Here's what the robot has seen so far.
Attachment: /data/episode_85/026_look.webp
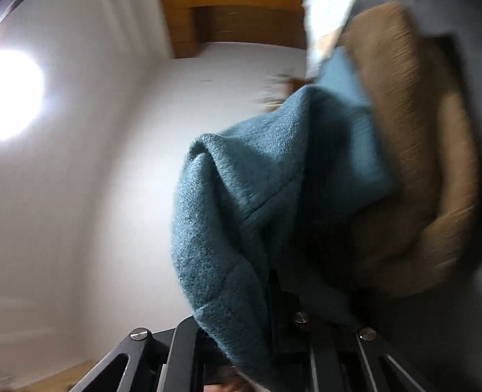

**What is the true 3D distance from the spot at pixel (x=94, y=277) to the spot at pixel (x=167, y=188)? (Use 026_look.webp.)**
4.8 feet.

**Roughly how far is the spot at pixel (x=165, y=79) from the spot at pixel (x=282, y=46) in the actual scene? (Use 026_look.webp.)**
7.1 feet.

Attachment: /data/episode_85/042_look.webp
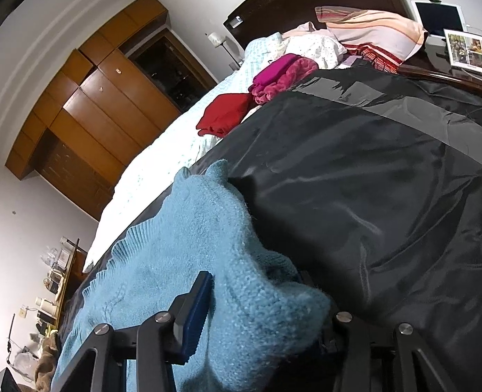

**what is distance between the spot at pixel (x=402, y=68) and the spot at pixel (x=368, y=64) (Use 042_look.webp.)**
0.6 feet.

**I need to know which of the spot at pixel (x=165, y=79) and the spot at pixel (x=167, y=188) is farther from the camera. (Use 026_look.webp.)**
The spot at pixel (x=165, y=79).

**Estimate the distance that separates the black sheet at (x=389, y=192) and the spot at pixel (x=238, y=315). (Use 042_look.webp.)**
0.4 feet.

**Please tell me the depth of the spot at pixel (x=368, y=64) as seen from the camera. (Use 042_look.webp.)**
2.1 feet.

